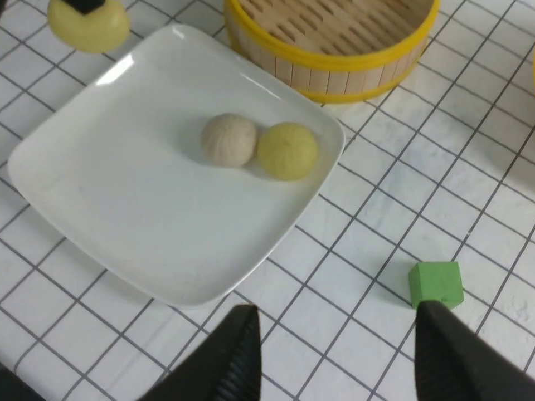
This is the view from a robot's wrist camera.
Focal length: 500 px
In terms of width, is the white plate at (180, 220) larger than 100 millimetres?
=> yes
hey, quick one: which side does the white plate at (180, 220) need to scoot toward to be centred horizontally in the picture?
=> right
